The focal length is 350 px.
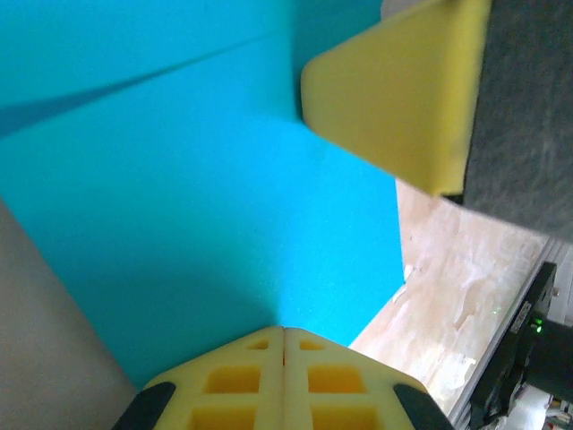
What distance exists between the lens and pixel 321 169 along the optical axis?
0.298 ft

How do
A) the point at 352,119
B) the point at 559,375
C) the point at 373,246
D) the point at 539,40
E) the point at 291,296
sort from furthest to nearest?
the point at 559,375
the point at 373,246
the point at 291,296
the point at 352,119
the point at 539,40

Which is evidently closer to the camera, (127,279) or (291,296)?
(127,279)

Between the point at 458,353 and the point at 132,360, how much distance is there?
0.703ft

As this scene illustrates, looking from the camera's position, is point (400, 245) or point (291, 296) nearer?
point (291, 296)

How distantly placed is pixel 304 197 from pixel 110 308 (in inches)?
1.95

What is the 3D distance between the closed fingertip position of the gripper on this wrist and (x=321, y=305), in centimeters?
1.8

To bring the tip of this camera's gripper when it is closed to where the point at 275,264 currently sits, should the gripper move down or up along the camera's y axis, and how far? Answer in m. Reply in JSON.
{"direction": "up", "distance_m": 0.023}

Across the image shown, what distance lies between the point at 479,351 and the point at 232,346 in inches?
9.55

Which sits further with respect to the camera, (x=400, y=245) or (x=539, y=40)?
(x=400, y=245)

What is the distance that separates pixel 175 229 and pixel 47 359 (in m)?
0.029

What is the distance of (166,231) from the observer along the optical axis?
0.065 meters

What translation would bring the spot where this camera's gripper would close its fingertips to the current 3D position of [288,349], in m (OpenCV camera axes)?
(0.001, -0.005, -0.016)

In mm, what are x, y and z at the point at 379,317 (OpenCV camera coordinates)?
(38, 38, 134)

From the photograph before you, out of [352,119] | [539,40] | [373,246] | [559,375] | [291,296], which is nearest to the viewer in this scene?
[539,40]

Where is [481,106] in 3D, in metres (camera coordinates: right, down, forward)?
(0.032, -0.018, 0.055)

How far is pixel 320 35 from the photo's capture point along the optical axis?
3.21 inches

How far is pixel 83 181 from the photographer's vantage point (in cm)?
5.4

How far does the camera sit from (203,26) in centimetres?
6.2

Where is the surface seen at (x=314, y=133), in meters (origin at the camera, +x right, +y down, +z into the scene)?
(0.008, -0.020, 0.086)

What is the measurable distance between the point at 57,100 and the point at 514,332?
368mm

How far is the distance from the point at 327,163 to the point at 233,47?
0.038 metres

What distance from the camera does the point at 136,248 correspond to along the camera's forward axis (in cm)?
6.2

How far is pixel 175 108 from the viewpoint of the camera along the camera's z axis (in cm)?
6.1

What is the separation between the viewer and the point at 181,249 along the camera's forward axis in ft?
0.223

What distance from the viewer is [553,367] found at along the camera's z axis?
289mm

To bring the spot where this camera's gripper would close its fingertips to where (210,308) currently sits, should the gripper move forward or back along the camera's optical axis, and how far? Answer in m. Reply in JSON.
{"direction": "back", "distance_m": 0.018}
